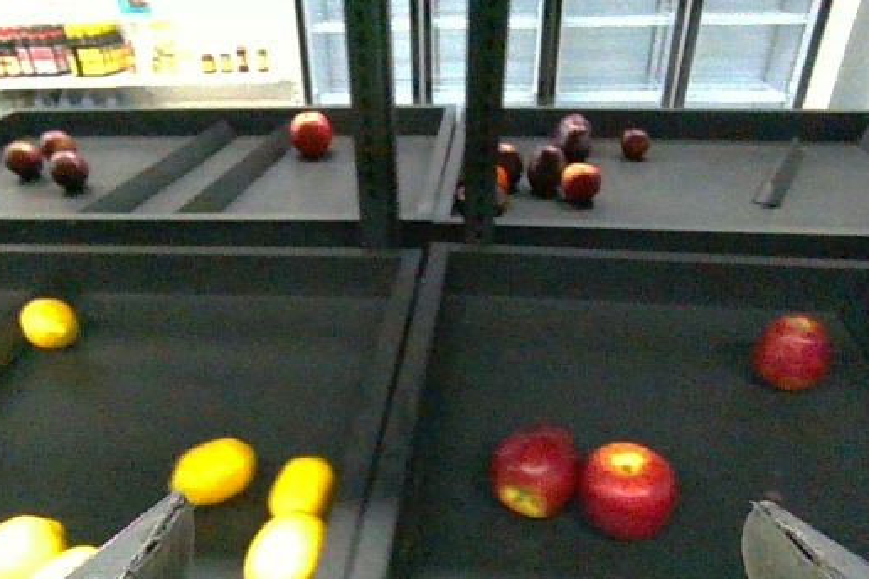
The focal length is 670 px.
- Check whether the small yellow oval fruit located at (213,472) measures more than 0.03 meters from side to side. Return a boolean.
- true
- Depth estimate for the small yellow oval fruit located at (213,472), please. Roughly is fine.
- Estimated at 65 centimeters.
